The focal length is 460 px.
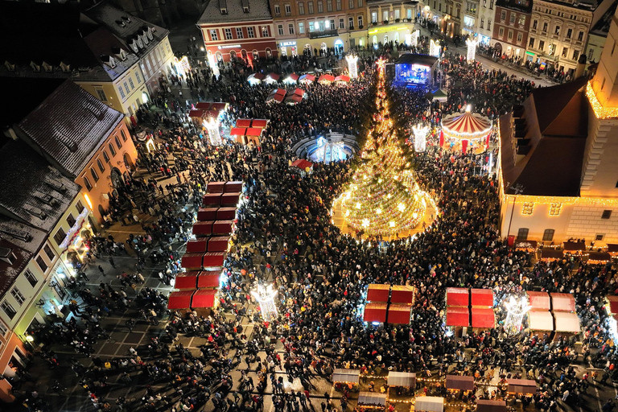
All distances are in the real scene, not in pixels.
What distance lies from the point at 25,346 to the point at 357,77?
4667cm

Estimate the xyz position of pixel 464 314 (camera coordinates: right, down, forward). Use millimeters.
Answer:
(9495, 6600, 27750)

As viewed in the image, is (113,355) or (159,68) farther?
(159,68)

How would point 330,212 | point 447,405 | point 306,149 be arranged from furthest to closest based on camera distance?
point 306,149 > point 330,212 > point 447,405

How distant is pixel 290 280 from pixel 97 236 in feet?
57.8

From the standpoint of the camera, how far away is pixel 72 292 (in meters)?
34.5

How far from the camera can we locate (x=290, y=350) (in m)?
27.8

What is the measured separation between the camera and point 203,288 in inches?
1251

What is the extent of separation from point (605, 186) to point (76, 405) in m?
36.7

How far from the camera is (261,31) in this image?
6806cm

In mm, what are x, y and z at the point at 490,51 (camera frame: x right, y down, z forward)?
(26267, -22307, 65875)

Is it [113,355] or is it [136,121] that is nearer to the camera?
[113,355]

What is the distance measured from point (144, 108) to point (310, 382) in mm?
44677

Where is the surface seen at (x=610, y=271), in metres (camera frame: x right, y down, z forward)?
(20.25, 4.41, 30.58)

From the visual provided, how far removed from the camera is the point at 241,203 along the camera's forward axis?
40.3 m

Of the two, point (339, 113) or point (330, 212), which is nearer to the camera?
point (330, 212)

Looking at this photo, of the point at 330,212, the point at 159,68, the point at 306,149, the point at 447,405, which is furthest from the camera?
the point at 159,68

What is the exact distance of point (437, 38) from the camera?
73250mm

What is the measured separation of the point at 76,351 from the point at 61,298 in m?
5.28

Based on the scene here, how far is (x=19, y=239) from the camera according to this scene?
3138 centimetres

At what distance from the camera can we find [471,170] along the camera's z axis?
4131cm

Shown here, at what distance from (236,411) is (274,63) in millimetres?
54174

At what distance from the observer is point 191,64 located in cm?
7306
